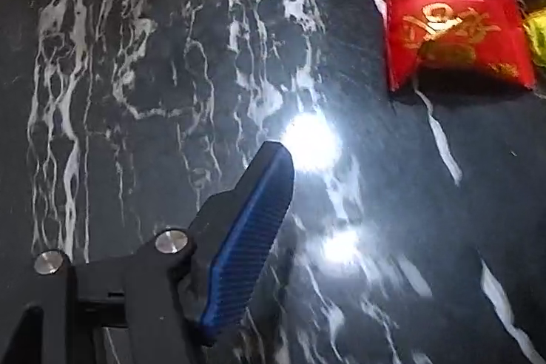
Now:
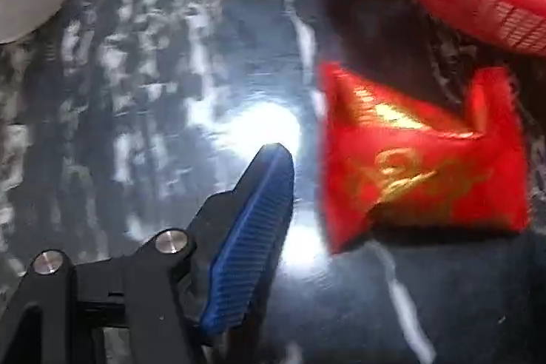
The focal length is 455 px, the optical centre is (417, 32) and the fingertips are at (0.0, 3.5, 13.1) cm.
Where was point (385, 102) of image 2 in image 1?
out of view
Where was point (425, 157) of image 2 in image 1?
[456, 10]
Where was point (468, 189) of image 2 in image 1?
[486, 36]
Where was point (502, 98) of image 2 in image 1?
out of view
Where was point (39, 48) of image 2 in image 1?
out of view
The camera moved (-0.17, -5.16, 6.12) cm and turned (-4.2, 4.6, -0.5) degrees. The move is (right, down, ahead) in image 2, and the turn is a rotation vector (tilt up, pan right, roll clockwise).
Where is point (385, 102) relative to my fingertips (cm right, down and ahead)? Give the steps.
In image 1: out of view, so can't triangulate
Depth by eye ≈ 11.7 cm
Right of the camera = (x - centre x) * depth / focal length = (385 - 417) * 11.7 / 455 = -0.8 cm
Down from the camera = (y - centre y) * depth / focal length = (102 - 32) * 11.7 / 455 = 1.8 cm
Offset = (right, down, depth) - fingertips = (-0.8, 1.8, 11.7) - (0.0, 3.5, 13.1) = (-0.8, -1.7, -1.4) cm
Would closing now pinch that exact spot? no
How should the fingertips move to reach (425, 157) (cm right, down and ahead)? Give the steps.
In image 1: (456, 10)
Lens distortion: small
With the camera's turn undone = (456, 10) rotated by (4.2, -4.6, 0.5) degrees = (420, -23)
Disparity in y = -23 - 157 = -180 px
Pixels from centre = -23 - 32 = -55 px
Depth = (focal length * move down - pixels from centre * move ahead) / disparity = (455 * (-5.16) - (-55) * 6.12) / (-180) = (-2347.8 - (-336.6)) / (-180) = -2011.2 / (-180) = 11.2 cm
Right of the camera = (x - centre x) * depth / focal length = (425 - 417) * 11.2 / 455 = 0.2 cm
Down from the camera = (y - centre y) * depth / focal length = (157 - 32) * 11.2 / 455 = 3.1 cm
Offset = (right, down, depth) - fingertips = (0.2, 3.1, 11.2) - (0.0, 3.5, 13.1) = (0.2, -0.4, -1.9) cm
Would closing now pinch that exact spot? yes
